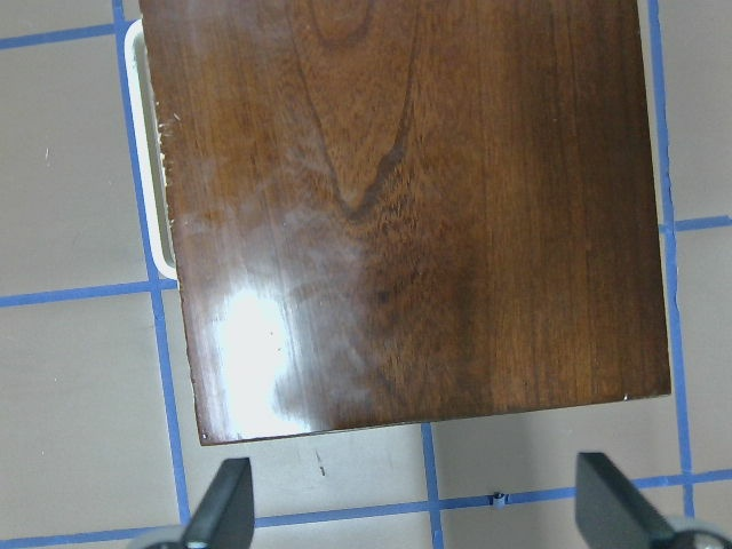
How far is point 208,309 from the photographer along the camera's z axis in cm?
27.6

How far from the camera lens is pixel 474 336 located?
0.896 feet

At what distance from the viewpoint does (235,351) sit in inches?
10.92

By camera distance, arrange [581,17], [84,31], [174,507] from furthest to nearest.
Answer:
1. [174,507]
2. [84,31]
3. [581,17]

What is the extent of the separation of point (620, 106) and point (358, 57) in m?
0.13

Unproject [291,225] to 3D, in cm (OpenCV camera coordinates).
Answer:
(-4.3, -2.5, 27.3)

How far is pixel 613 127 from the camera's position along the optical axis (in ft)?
0.87

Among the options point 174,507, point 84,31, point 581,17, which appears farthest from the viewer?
point 174,507

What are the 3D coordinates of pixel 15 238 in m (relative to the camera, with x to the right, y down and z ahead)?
(-0.343, -0.035, 0.507)

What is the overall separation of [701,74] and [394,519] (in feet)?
1.67

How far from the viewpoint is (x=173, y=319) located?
516mm

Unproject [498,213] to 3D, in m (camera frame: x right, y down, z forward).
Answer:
(0.062, -0.031, 0.269)

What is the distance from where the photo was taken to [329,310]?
0.28 meters

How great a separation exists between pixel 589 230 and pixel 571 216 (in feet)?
0.04

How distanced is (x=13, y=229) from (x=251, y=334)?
370 mm

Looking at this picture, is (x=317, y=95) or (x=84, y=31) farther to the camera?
(x=84, y=31)

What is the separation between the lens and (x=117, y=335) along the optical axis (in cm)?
51.7

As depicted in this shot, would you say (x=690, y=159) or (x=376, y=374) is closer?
(x=376, y=374)

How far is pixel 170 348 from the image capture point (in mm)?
519

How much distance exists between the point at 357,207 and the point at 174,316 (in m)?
0.32

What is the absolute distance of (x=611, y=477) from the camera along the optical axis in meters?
0.12

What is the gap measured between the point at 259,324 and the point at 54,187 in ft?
1.14
